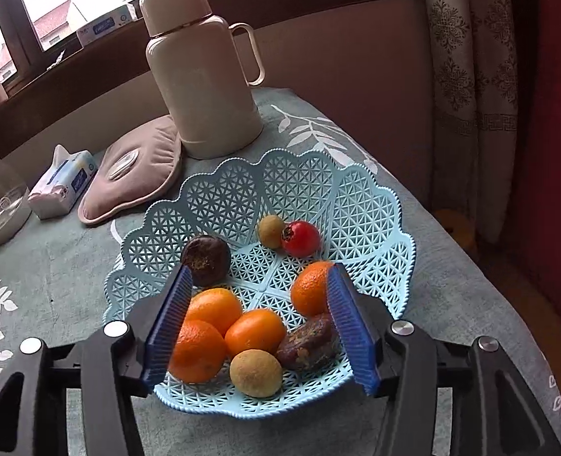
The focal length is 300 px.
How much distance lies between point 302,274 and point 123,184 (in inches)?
11.08

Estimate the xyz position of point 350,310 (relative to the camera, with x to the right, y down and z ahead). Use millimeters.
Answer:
(22, 26, 93)

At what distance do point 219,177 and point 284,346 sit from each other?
171 mm

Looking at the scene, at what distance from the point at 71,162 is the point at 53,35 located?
0.44 meters

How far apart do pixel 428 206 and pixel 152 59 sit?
3.406 feet

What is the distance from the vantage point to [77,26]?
0.51 metres

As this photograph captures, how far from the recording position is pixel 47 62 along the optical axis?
20.59 inches

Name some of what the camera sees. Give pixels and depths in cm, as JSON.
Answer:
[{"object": "small tomato", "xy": [300, 238], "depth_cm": 23.3}, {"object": "dark passion fruit", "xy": [306, 341], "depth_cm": 15.1}, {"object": "basket", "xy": [358, 195], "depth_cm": 22.7}, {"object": "yellowish fruit", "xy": [254, 373], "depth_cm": 14.3}]

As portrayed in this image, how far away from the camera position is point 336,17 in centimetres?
57.5

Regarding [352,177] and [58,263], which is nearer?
[352,177]

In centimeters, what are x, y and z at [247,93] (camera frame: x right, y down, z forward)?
(-4.4, -18.4, 38.6)

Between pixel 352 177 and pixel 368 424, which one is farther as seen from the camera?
pixel 352 177

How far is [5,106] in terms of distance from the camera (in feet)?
1.44

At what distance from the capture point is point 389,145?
0.84 m

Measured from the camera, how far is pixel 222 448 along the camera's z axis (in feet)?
0.49

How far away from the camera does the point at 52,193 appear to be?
38.2cm

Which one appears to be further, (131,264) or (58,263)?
(58,263)

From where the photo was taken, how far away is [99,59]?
473 millimetres
